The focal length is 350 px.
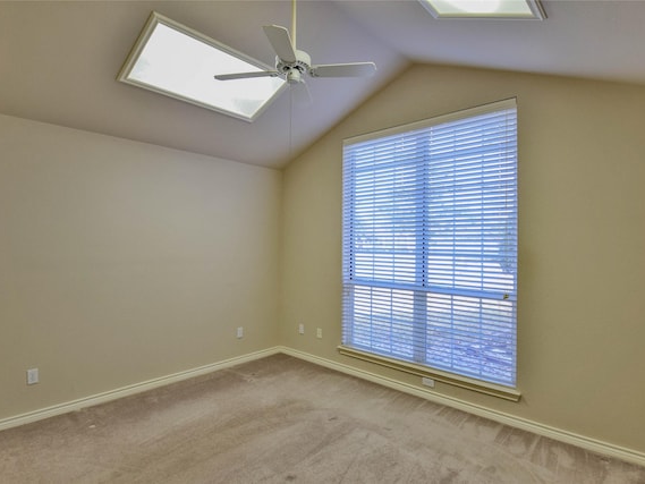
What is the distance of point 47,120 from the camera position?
268cm

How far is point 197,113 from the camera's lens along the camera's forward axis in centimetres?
311

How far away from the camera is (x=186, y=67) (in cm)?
271

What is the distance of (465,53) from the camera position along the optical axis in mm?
2704

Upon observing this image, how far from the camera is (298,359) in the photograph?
421 cm

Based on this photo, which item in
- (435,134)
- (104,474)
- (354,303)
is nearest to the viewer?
(104,474)

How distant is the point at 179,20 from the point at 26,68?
1.06 m

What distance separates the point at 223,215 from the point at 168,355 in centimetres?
157

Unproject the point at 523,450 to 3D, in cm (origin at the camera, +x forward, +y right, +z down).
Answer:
(239, 135, 141)

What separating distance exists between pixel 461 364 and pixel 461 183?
60.7 inches

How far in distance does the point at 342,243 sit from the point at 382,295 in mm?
734

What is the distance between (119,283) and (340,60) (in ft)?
9.07

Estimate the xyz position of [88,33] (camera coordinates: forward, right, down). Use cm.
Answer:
(215, -147, -131)

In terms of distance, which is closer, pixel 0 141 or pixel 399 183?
pixel 0 141

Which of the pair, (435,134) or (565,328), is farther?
(435,134)

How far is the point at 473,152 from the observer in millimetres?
2941

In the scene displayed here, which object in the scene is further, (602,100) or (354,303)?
(354,303)

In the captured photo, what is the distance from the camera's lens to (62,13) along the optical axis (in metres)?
2.00

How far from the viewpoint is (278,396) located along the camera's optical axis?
3.18 m

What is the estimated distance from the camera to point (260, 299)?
433cm

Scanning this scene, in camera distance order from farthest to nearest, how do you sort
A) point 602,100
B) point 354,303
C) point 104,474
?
1. point 354,303
2. point 602,100
3. point 104,474

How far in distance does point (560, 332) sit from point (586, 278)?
1.40 ft

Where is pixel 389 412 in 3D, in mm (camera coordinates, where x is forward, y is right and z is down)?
(2910, 552, 1410)
